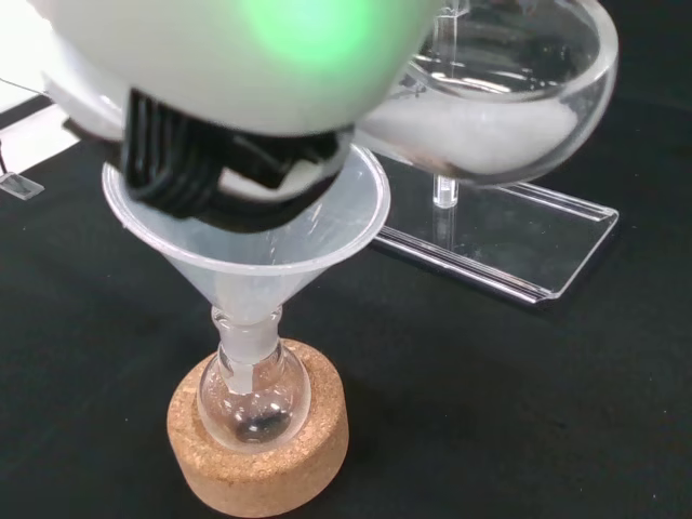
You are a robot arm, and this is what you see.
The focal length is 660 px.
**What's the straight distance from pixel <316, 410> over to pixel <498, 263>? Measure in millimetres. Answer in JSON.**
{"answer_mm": 163}

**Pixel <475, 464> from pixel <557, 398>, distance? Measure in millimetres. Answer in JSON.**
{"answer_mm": 56}

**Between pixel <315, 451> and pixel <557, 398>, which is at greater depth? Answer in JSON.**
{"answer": "pixel <557, 398>"}

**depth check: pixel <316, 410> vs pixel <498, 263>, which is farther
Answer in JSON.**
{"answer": "pixel <498, 263>"}

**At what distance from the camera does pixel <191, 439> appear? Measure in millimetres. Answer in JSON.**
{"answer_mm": 277}

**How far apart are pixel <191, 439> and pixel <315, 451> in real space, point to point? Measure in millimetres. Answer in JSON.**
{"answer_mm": 52}

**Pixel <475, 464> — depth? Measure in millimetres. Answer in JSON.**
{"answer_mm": 294}

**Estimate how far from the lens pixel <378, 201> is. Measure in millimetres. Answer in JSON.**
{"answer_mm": 207}

